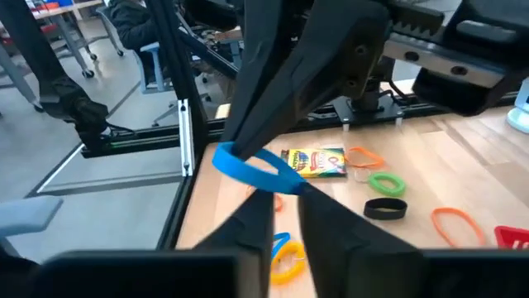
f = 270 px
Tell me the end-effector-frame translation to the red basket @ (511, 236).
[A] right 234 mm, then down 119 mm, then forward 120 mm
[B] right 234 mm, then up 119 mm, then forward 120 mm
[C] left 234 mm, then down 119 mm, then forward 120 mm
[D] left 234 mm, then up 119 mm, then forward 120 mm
A
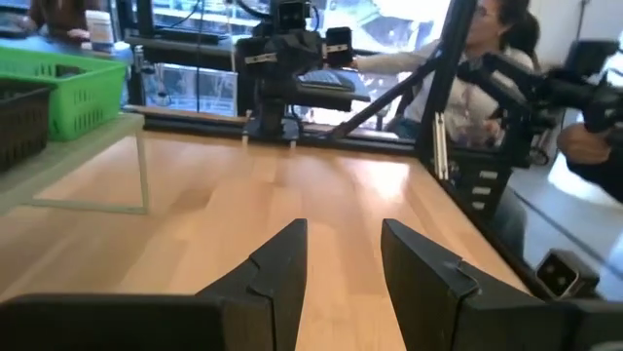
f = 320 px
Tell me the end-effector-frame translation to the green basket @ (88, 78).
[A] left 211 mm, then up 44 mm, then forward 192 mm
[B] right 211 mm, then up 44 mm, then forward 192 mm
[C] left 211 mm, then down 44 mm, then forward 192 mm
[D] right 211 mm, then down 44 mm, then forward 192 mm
A
